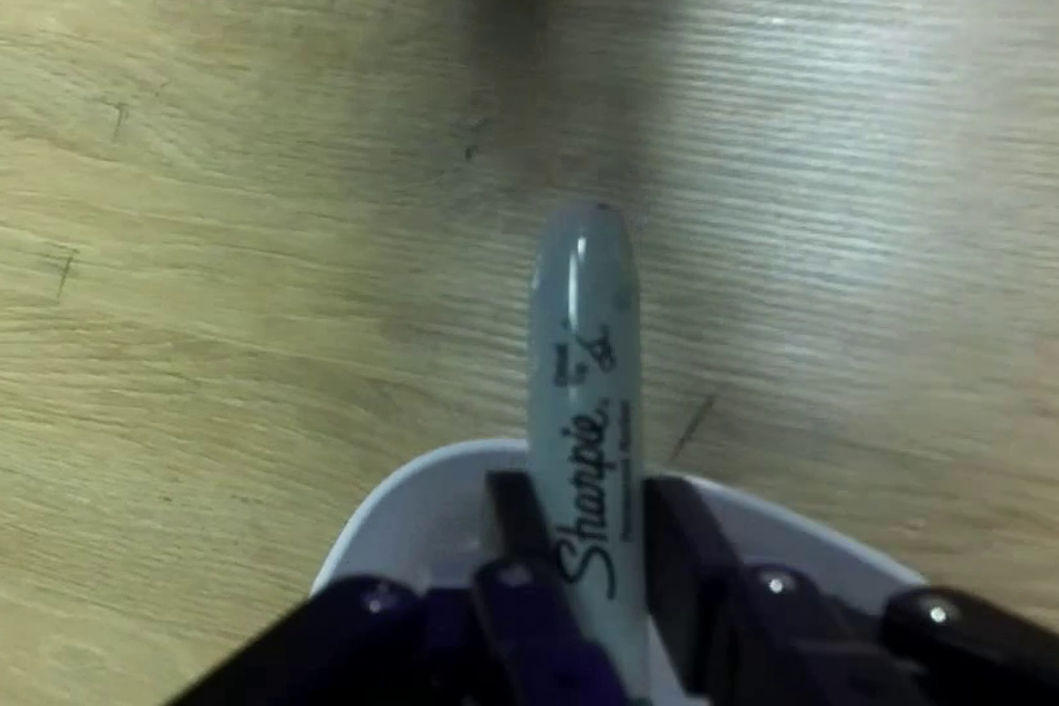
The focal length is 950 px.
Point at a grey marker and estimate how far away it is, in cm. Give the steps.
Pixel: (583, 288)
Edges: (528, 455), (640, 451)
Apparent span = sqrt((640 - 528)^2 + (455 - 451)^2) = 112 px
Physical span ≈ 2.0 cm
Distance = focal length * physical span / apparent span = 950 * 2.0 / 112 = 17.0 cm
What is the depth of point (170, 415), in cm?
34.4
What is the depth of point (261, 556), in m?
0.33
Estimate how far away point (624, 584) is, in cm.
16.2
